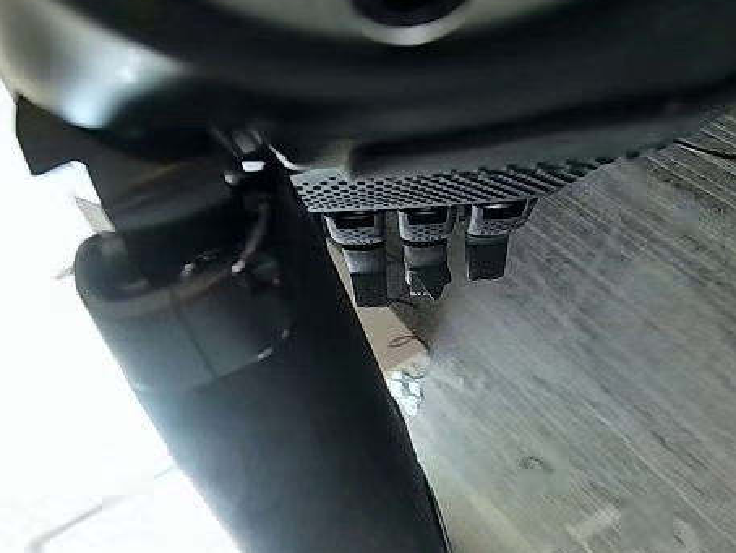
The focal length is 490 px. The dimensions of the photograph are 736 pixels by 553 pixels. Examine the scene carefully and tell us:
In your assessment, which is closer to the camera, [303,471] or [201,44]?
[201,44]

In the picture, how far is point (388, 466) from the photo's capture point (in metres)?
0.080

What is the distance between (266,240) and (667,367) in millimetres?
1109

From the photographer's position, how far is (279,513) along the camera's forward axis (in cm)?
7.3

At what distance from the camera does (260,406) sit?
6.8cm

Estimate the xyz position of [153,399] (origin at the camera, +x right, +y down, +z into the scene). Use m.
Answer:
(-0.030, 0.017, 0.066)

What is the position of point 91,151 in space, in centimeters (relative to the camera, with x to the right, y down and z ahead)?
(-3.2, -1.4, 5.8)

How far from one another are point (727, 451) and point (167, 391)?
1164 mm

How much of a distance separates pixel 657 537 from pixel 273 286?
1.492 meters

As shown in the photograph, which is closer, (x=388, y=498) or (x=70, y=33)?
(x=70, y=33)

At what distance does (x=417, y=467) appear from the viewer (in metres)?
0.091

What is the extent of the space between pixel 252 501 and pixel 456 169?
0.057 m

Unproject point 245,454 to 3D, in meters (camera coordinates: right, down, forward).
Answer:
(-0.018, 0.026, 0.069)

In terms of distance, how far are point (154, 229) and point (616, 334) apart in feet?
3.760

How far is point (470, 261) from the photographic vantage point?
18.6 cm

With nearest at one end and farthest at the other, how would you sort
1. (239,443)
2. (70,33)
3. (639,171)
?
(70,33)
(239,443)
(639,171)

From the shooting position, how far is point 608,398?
1147mm

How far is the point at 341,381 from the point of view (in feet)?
0.240

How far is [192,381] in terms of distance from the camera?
0.213ft

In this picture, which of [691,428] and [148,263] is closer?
[148,263]

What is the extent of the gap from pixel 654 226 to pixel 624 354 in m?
0.310

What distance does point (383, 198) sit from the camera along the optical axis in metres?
0.103

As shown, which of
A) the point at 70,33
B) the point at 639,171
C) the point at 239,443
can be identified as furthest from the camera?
the point at 639,171
